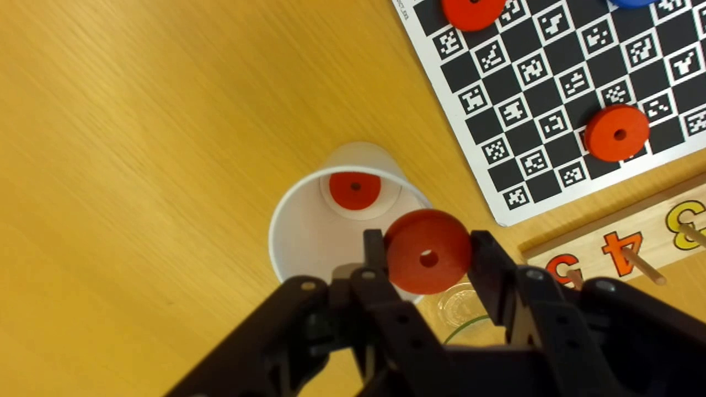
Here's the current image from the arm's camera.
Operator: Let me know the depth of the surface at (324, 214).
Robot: around 0.280 meters
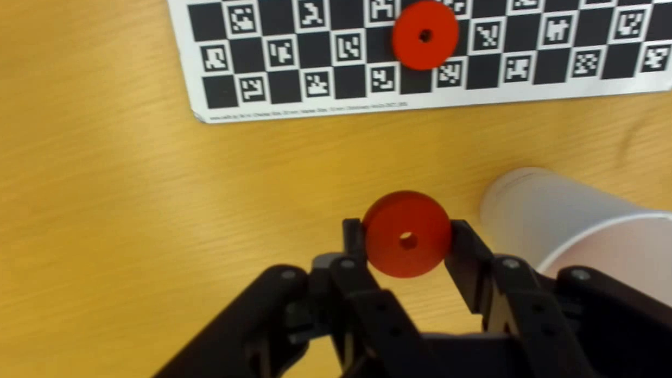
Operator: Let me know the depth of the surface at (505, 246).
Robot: around 0.221 meters
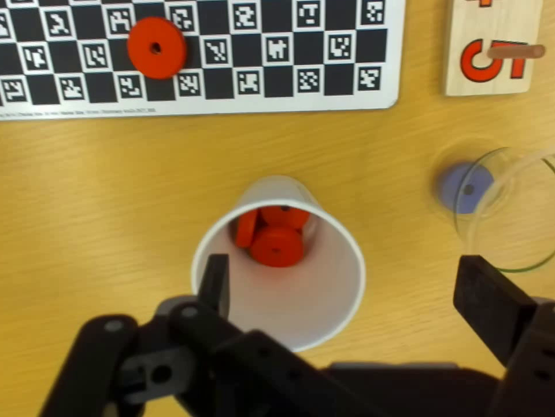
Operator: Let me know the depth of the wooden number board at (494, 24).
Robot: around 0.270 meters
